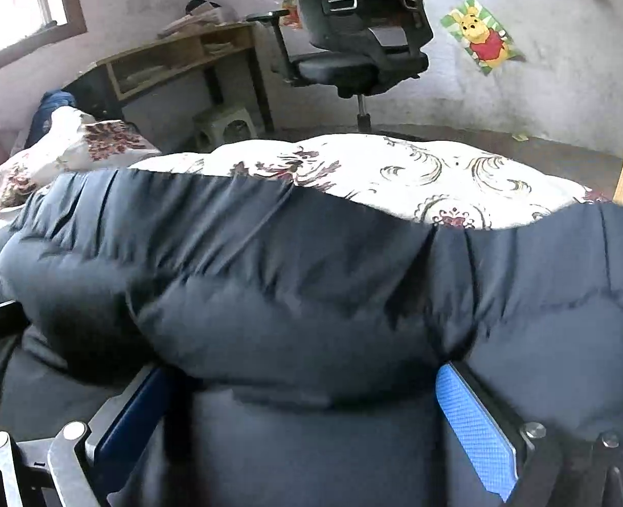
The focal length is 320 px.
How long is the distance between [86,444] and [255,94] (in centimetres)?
189.0

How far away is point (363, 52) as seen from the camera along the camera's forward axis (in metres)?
0.729

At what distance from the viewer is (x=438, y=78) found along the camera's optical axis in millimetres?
1365

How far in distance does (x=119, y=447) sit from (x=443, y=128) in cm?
182.0

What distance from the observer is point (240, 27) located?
1.273 m

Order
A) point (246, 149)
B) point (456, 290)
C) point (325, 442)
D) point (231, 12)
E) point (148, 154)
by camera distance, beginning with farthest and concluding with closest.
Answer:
point (231, 12) > point (148, 154) > point (246, 149) > point (456, 290) > point (325, 442)

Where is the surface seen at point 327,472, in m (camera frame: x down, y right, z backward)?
(0.067, 0.005, -0.080)

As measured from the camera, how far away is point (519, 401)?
0.076 metres

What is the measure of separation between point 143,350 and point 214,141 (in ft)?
4.672

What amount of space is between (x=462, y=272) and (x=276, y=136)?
1748 millimetres

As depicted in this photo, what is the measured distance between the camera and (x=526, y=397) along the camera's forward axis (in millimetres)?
76

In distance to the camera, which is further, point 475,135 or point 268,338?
point 475,135

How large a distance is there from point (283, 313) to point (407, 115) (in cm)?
174.6

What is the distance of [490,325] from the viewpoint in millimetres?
108

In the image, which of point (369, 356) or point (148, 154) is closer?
point (369, 356)

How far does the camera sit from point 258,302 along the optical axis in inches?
4.09

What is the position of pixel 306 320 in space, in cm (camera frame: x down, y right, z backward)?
(2.2, -0.2, -10.2)

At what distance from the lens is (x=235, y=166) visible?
37.0 cm

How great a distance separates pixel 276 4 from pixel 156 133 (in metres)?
0.936

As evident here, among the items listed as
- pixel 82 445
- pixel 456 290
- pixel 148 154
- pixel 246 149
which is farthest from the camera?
pixel 148 154

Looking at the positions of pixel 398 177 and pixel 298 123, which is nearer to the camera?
pixel 398 177

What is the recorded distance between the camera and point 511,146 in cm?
132.0

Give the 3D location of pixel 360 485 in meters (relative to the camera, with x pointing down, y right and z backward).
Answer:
(0.070, 0.016, -0.076)
